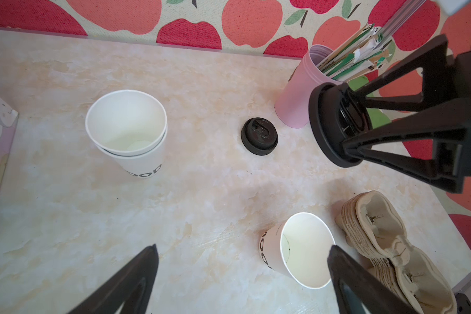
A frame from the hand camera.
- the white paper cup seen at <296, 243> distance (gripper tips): 27.3 centimetres
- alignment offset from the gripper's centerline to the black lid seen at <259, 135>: right 3.7 centimetres, then down 5.8 centimetres
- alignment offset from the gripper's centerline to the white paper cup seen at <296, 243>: right 9.9 centimetres, then down 19.9 centimetres
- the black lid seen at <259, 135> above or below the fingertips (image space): above
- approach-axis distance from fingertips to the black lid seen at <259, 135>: 31.2 centimetres
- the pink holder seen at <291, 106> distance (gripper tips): 39.3 centimetres
